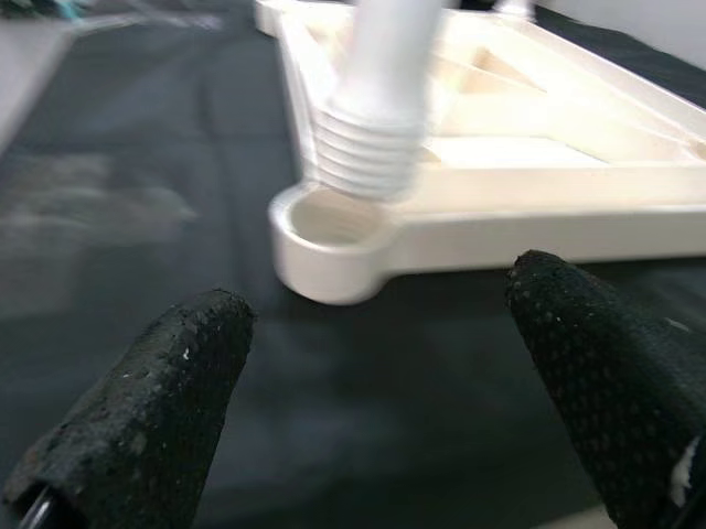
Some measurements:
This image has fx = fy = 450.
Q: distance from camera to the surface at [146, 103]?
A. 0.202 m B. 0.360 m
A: B
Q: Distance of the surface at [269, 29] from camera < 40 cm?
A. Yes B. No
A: B
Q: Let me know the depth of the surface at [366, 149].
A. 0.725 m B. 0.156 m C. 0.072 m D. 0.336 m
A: B
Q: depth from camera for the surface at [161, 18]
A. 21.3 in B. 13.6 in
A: A
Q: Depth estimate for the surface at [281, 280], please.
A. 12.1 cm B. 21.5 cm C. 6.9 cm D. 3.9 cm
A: B
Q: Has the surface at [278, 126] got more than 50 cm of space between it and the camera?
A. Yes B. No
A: B
